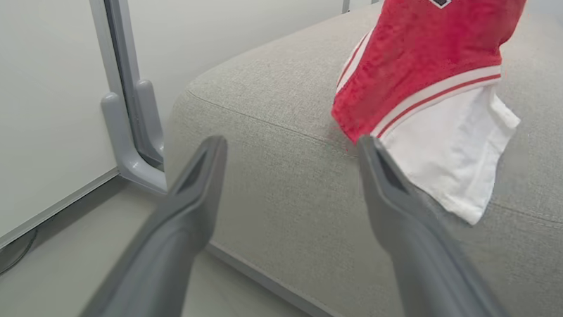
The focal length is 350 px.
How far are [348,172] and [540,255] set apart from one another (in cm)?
17.6

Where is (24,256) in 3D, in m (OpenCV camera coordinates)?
(-0.475, 0.180, 0.667)

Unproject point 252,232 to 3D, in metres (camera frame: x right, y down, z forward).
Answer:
(-0.036, 0.096, 0.458)

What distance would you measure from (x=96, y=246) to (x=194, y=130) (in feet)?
1.273

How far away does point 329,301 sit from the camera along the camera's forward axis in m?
0.434

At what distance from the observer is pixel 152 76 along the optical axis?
0.745 m

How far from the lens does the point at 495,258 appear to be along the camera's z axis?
288 millimetres

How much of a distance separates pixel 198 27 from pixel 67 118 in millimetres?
354

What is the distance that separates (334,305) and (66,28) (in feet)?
1.937

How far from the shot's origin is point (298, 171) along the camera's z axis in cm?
37.6

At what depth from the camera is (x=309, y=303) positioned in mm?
472

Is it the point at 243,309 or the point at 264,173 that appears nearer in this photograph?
the point at 264,173

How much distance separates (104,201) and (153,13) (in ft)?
1.392

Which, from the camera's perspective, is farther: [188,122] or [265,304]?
[265,304]

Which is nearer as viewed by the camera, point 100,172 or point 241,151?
point 241,151

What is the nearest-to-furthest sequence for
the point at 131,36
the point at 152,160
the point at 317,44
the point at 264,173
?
the point at 264,173
the point at 317,44
the point at 131,36
the point at 152,160

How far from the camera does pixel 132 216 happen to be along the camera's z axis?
2.446 ft

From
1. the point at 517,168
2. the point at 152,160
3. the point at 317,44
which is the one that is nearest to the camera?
the point at 517,168

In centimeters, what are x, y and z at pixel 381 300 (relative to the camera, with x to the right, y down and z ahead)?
(10.9, 15.3, 37.7)

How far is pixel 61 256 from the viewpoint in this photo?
2.194 ft

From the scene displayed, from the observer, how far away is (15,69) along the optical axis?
20.50 inches

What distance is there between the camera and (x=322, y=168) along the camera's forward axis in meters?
0.361

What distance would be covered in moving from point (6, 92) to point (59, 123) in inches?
3.97
